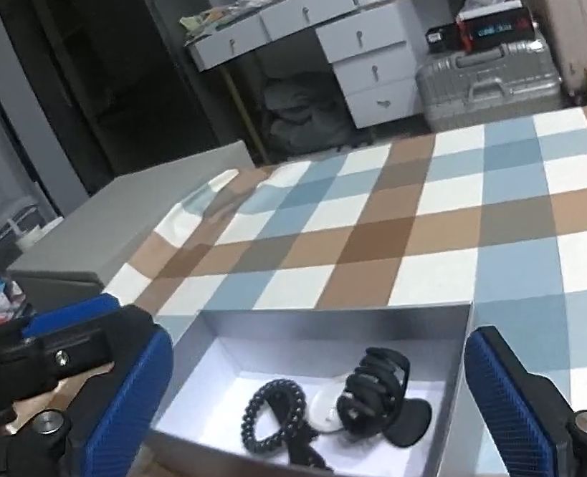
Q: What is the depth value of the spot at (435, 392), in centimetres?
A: 23.2 centimetres
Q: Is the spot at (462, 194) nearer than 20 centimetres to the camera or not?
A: No
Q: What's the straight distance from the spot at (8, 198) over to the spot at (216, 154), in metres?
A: 3.014 metres
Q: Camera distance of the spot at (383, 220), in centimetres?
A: 42.0 centimetres
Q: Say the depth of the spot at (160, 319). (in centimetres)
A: 43.9 centimetres
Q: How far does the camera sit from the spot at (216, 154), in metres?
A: 0.744 metres
